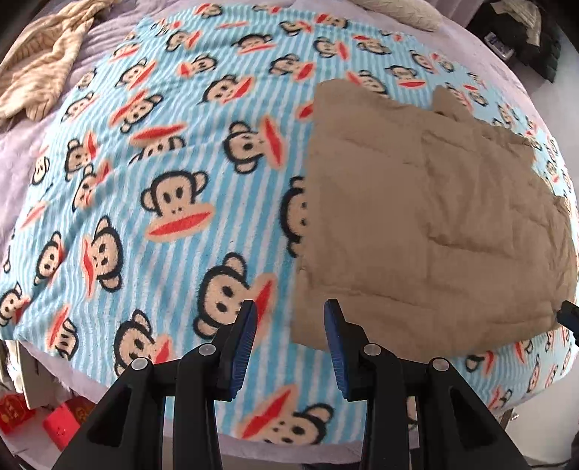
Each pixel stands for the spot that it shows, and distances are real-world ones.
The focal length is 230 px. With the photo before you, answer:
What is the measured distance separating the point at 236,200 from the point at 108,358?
0.216m

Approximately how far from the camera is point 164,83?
10.68 inches

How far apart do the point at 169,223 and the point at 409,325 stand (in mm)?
238

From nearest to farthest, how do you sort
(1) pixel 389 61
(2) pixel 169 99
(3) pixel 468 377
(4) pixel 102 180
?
(3) pixel 468 377 < (4) pixel 102 180 < (2) pixel 169 99 < (1) pixel 389 61

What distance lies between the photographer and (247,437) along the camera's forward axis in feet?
0.459

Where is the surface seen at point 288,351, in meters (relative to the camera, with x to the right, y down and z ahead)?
(-0.001, 0.096, 0.175)

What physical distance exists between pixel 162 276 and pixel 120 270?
0.050 m

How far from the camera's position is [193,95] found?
268 mm

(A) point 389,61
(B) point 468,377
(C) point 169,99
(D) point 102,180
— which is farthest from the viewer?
(A) point 389,61

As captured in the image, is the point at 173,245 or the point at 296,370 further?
the point at 173,245

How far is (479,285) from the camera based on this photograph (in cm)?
17.3

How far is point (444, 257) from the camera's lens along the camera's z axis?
184 mm

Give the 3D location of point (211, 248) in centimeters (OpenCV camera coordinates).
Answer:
(-7.1, 1.2, 20.3)

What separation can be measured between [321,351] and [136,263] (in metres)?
0.189

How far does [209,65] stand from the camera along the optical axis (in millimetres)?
291

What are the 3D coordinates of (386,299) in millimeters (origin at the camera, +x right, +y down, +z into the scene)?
(79, 52, 172)

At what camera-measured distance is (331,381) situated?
0.165m

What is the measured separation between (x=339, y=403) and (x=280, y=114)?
316 mm

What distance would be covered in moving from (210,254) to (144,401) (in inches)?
6.38

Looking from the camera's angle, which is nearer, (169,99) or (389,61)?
(169,99)

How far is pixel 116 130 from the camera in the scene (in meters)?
0.237

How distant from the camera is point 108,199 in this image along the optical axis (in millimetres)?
200

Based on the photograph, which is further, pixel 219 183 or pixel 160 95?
pixel 160 95
